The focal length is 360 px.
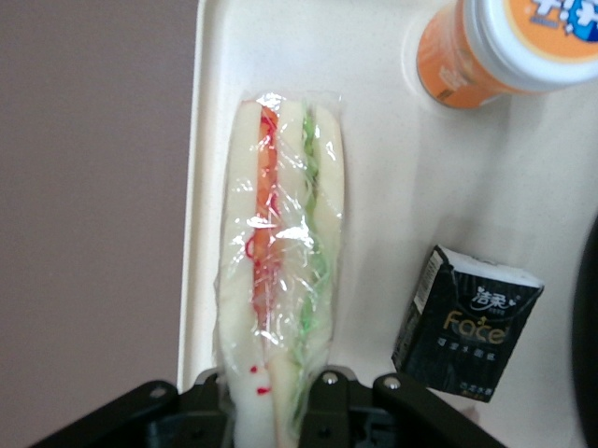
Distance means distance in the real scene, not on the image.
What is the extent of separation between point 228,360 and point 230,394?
12 millimetres

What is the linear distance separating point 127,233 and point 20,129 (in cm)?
8.2

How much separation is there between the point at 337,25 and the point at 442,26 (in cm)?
5.4

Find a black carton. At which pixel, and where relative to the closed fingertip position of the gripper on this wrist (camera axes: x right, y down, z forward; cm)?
(467, 322), offset (9.2, -0.4, 2.5)

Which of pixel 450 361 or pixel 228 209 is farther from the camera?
pixel 450 361

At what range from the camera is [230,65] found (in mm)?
187

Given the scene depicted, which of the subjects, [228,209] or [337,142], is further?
[337,142]

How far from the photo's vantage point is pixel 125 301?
22.0 centimetres

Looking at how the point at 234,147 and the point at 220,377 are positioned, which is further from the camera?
the point at 234,147

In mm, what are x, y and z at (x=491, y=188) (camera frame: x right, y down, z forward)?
(103, -20, 195)

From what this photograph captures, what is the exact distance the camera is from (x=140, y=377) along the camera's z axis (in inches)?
9.06

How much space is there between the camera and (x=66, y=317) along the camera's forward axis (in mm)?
224

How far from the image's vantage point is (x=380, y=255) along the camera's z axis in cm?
20.5

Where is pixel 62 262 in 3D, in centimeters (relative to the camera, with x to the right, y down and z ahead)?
(-14.6, 2.3, 21.6)

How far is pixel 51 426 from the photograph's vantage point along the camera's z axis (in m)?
0.241

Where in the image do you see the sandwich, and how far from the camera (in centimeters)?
(281, 253), 14.1 centimeters

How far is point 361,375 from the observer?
0.221 m

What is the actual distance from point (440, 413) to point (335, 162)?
0.113m

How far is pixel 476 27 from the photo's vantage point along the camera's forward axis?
109 millimetres

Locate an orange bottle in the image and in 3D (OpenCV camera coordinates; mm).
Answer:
(495, 48), at (57, -53, 106)
